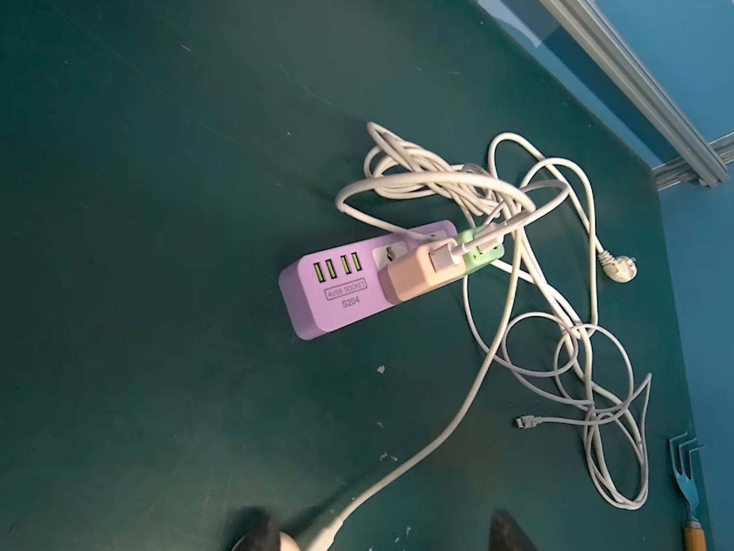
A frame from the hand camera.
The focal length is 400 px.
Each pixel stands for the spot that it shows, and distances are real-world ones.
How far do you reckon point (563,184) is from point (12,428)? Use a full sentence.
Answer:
Going straight from point (563,184) to point (12,428) covers 55.4 centimeters.
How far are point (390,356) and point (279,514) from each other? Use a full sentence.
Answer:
The direct distance between point (390,356) and point (279,514) works out to 12.4 centimeters.
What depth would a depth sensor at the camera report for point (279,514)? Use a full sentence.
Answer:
The distance from the camera to point (279,514) comes out to 23.5 centimeters.
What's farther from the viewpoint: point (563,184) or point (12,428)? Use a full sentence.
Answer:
Between point (563,184) and point (12,428), the one lying at greater depth is point (563,184).
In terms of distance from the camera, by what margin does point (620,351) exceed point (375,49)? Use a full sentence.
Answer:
Along the depth axis, point (620,351) lies beyond point (375,49) by 12.7 centimeters.
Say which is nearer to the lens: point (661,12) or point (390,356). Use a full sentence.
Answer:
Of point (661,12) and point (390,356), the one in front from the camera's view is point (390,356).
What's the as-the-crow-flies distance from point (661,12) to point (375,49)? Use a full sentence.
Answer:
The 3D distance between point (661,12) and point (375,49) comes to 42.1 centimeters.
